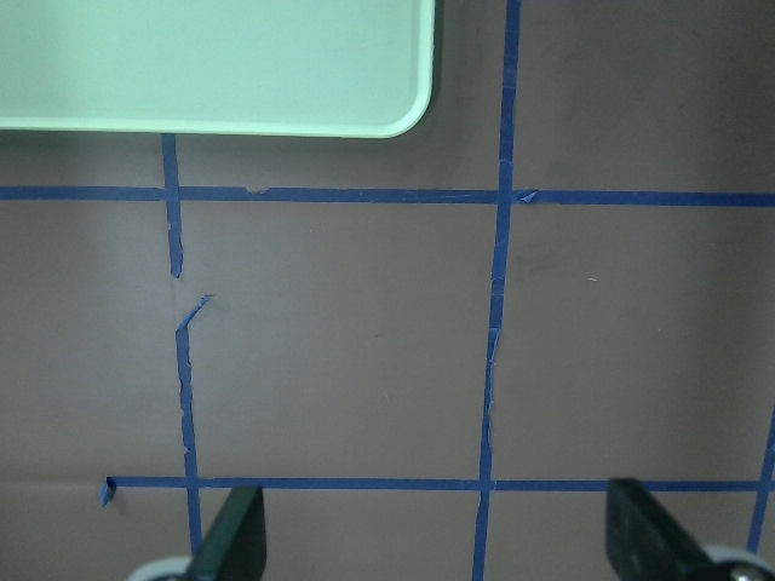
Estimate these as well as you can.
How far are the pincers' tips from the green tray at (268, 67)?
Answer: 327 mm
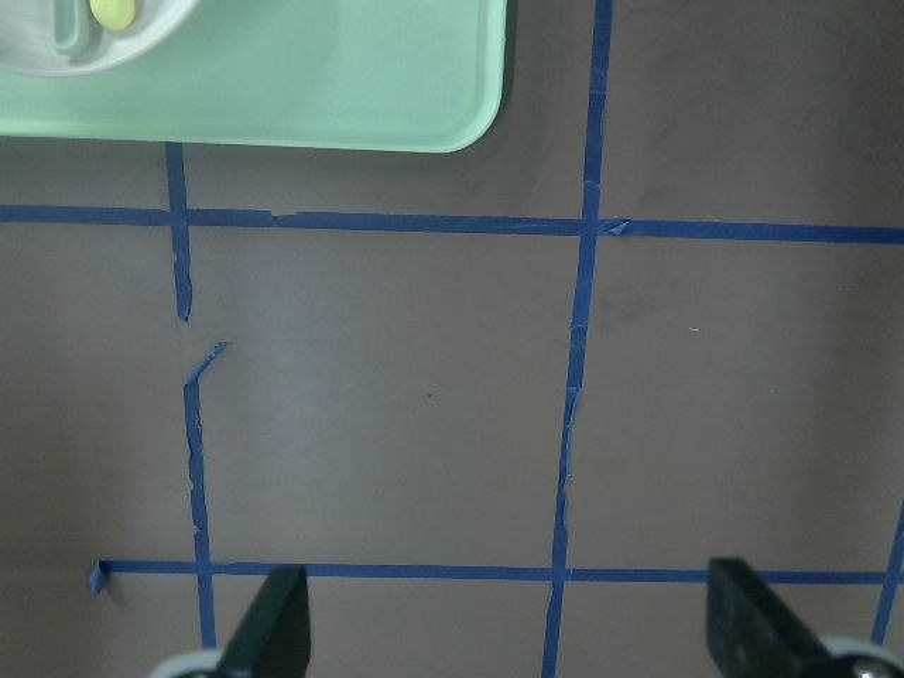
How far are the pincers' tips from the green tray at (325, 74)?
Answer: 305 mm
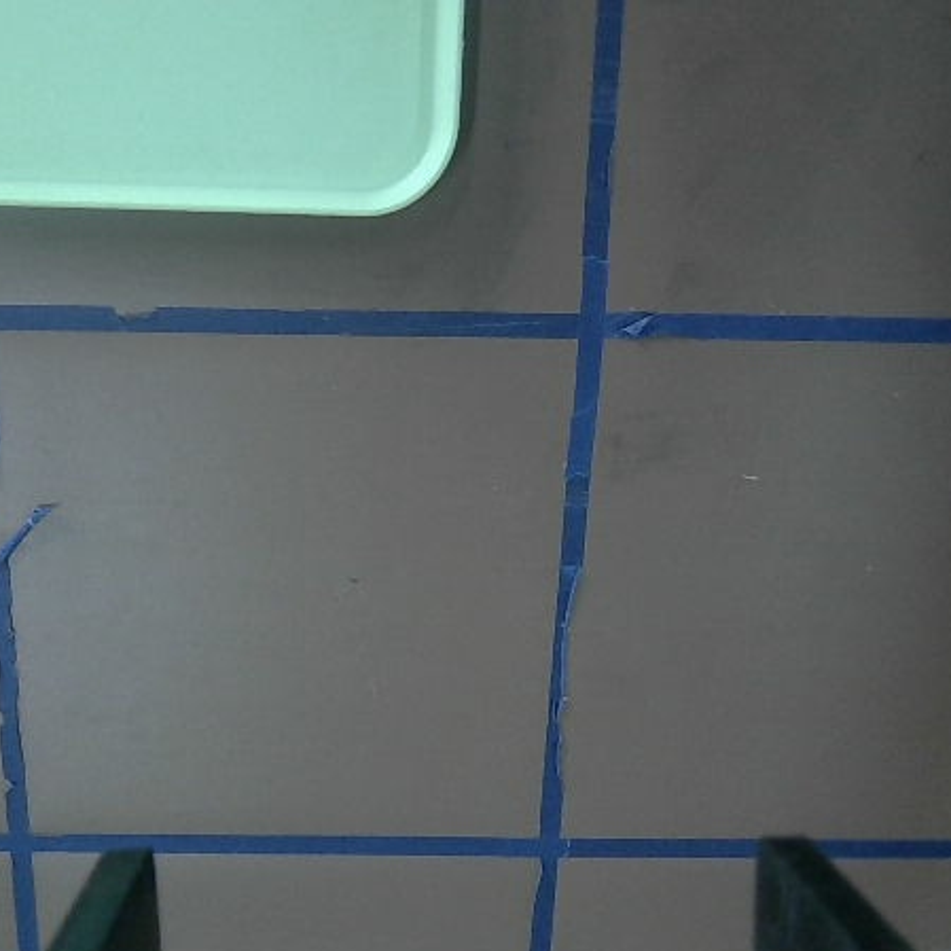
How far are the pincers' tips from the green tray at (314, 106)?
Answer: 298 mm
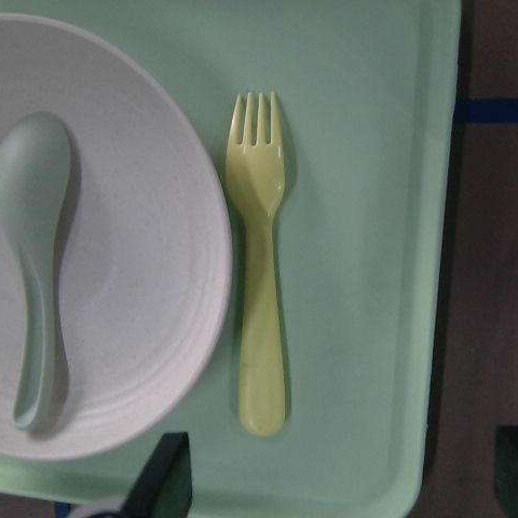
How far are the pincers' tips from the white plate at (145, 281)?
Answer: 122 mm
